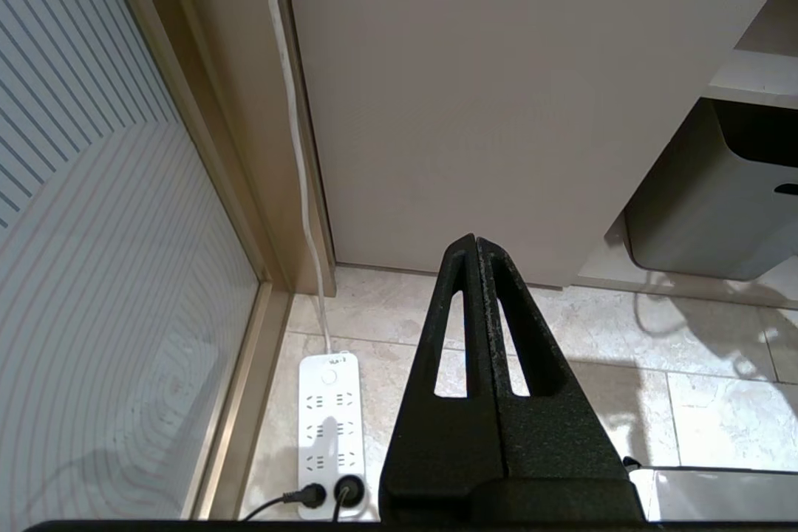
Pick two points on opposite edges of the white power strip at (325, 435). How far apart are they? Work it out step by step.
Physical span: about 9.3 cm
Opposite edges: (298, 435), (363, 435)
Apparent span = 363 - 298 = 65 px
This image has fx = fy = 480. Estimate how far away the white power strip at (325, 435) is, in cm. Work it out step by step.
Depth = focal length * physical span / apparent span = 480 * 9.3 / 65 = 68.7 cm
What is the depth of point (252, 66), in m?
0.43
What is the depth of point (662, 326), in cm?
84.3
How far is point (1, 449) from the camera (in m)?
0.27
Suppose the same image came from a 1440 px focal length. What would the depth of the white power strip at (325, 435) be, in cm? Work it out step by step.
Depth = focal length * physical span / apparent span = 1440 * 9.3 / 65 = 206.0 cm
